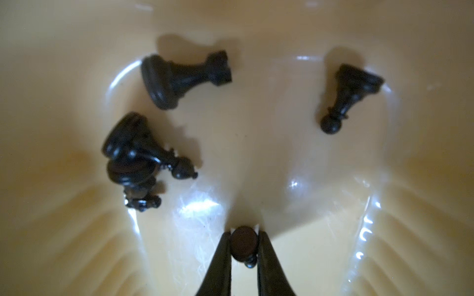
**From the camera's view, which of left or right makes the statement 'the pawn lies to the ___ of the rook' untrue?
(A) left (B) right**
A

**A gripper sweeps horizontally across the image from the right edge to the left edge. Which does it pass first, the rook or the pawn?
(A) the pawn (B) the rook**
A

